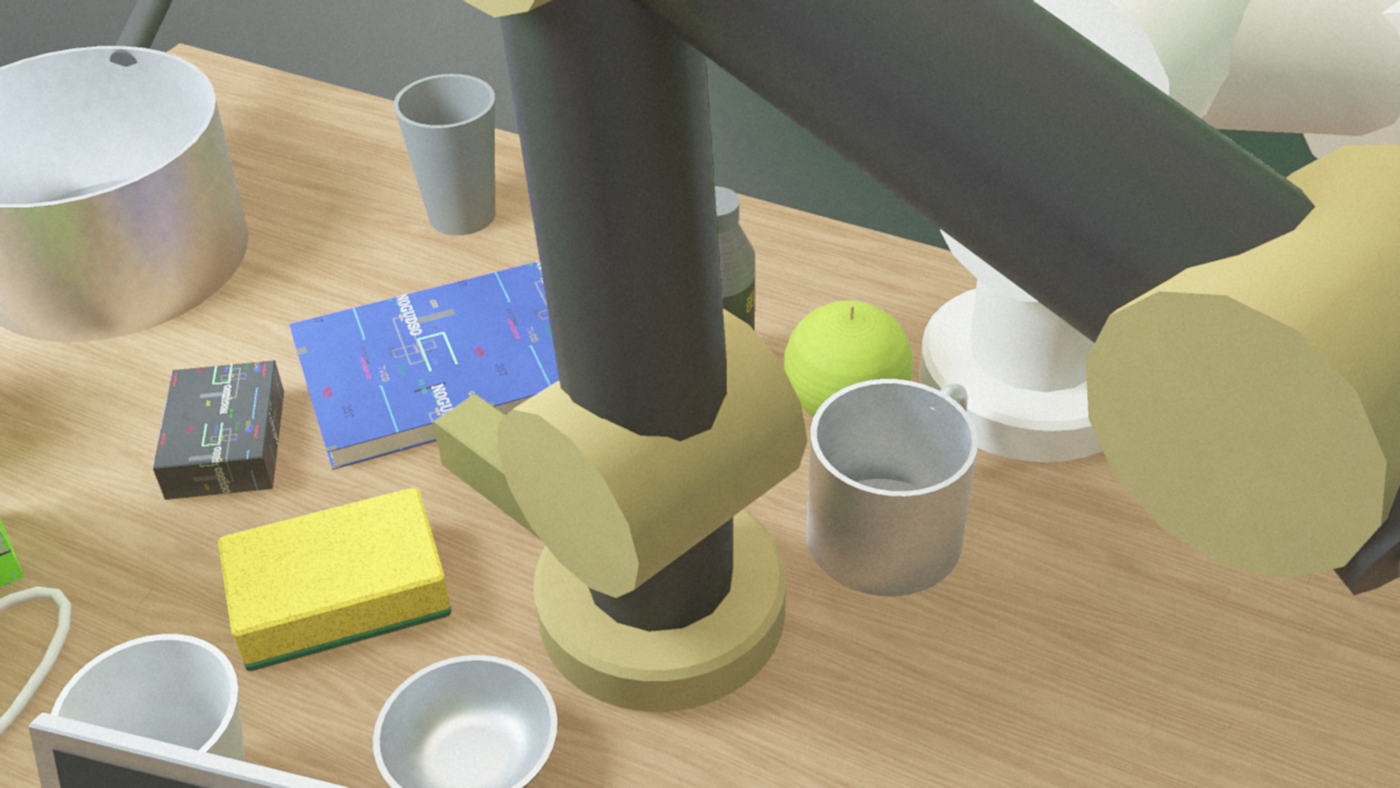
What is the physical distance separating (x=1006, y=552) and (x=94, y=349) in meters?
0.620

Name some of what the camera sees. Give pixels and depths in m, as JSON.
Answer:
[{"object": "sponge", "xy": [332, 579], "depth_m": 0.806}, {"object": "mug", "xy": [890, 456], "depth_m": 0.883}]

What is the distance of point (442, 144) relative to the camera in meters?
1.027

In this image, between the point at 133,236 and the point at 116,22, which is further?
the point at 116,22

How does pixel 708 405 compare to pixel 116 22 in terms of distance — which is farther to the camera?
pixel 116 22

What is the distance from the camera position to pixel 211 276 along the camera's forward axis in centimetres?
103.8

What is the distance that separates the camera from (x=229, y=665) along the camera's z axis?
70.8 cm

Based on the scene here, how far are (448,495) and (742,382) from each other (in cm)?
26.5

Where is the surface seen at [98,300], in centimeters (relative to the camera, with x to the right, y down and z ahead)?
(-40.3, -6.3, 98.9)

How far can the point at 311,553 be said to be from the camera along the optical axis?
82.0cm

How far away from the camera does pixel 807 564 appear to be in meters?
0.853

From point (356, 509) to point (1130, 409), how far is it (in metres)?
0.492

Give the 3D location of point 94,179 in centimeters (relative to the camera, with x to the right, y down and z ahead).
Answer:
(-46.7, -16.6, 113.9)

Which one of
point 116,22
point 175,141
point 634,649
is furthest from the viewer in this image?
point 116,22

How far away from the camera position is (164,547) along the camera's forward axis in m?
0.872

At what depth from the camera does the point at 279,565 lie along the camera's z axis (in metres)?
0.814

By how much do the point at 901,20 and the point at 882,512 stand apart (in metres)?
0.360

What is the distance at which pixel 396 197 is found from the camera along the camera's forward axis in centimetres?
112.9
